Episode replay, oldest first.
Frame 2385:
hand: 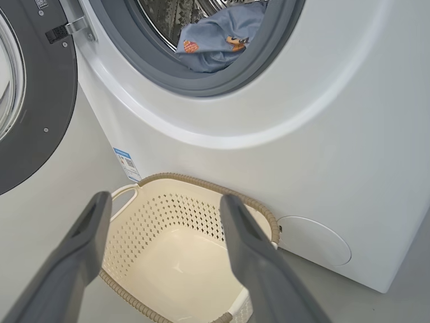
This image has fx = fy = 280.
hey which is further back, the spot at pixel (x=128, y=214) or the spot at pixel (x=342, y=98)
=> the spot at pixel (x=128, y=214)
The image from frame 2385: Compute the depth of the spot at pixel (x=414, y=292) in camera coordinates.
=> about 434 mm
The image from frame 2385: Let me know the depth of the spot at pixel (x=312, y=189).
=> about 366 mm
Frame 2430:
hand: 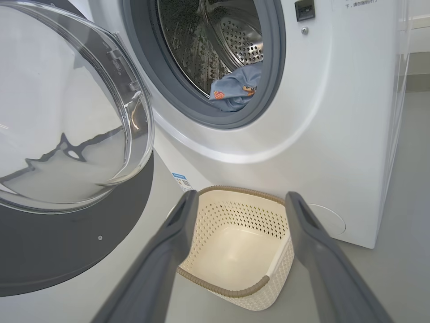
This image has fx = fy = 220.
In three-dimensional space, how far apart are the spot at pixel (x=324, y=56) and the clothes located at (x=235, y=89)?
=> about 224 mm
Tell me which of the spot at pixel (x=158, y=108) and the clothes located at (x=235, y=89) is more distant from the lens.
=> the spot at pixel (x=158, y=108)
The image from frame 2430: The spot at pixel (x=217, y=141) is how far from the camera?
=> about 505 mm
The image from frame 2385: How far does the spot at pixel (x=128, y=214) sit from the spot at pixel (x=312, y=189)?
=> about 328 mm
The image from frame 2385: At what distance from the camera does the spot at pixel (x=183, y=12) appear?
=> about 538 mm
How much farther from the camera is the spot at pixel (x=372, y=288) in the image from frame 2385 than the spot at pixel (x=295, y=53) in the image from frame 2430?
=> 147 mm
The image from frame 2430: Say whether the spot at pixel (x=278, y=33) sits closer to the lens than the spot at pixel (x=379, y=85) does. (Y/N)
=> N
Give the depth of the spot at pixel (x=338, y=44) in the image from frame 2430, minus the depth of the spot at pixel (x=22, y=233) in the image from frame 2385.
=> -402 mm
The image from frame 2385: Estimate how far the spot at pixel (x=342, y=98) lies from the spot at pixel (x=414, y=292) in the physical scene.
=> about 330 mm
